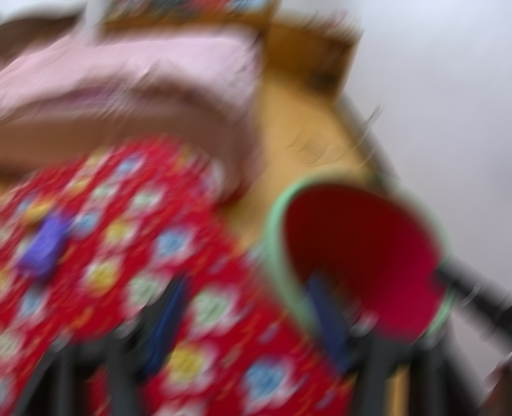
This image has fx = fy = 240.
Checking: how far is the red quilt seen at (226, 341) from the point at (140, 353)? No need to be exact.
12 cm.
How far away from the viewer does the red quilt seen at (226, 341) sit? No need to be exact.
16 cm.
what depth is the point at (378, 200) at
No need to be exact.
32 cm.
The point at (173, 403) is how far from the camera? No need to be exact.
12 cm.
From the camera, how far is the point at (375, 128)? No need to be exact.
147 cm.
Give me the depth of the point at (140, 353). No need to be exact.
6 cm.
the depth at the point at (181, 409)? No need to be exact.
12 cm.
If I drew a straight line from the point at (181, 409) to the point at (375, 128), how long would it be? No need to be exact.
176 cm.
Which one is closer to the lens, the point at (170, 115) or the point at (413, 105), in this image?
The point at (170, 115).
